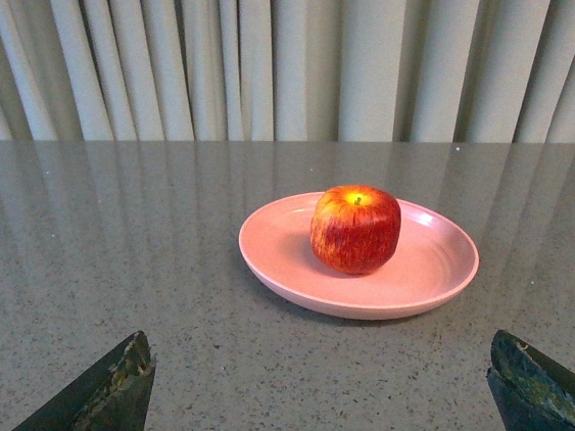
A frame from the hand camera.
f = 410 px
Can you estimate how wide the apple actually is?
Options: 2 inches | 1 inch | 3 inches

3 inches

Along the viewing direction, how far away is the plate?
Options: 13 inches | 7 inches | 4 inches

13 inches

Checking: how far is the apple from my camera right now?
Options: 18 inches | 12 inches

12 inches

